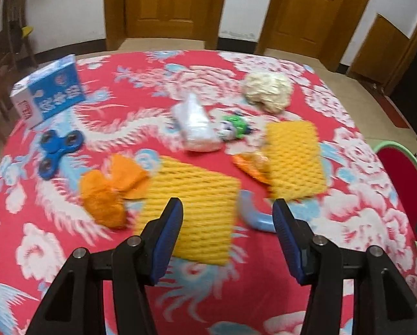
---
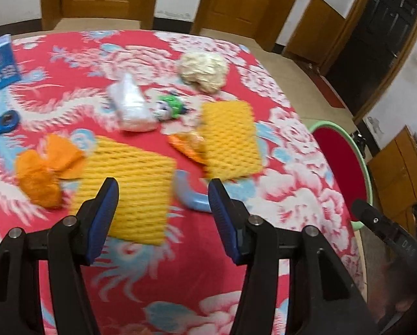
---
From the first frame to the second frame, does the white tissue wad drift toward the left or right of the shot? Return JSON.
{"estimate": "left"}
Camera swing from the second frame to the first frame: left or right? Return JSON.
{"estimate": "left"}
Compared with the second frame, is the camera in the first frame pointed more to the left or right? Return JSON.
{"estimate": "left"}
